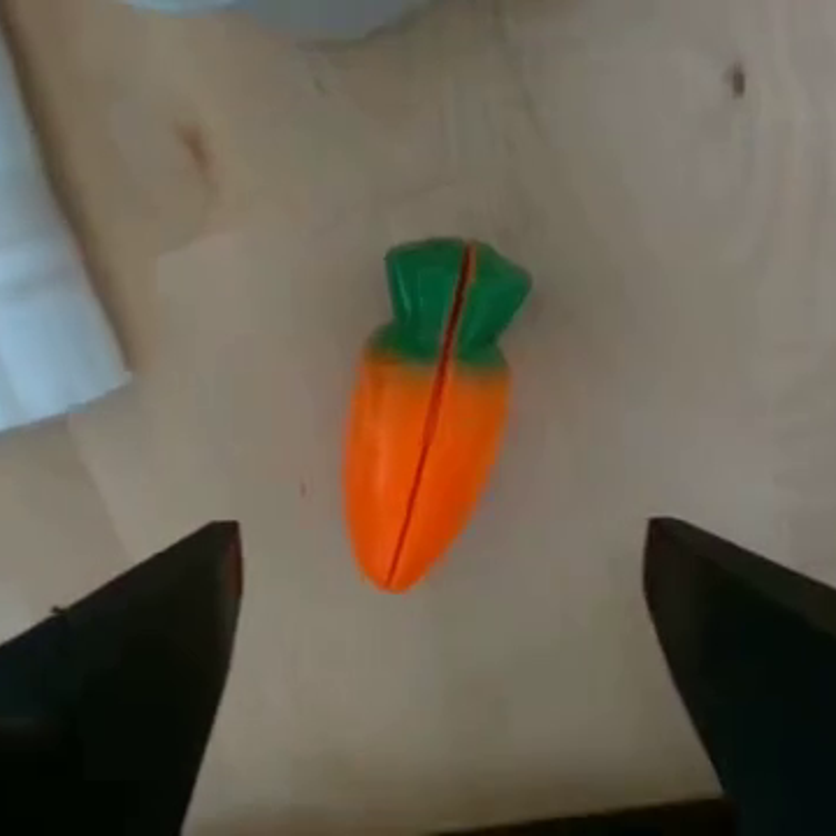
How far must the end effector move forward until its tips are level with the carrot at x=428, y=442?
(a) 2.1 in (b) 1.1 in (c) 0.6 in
a
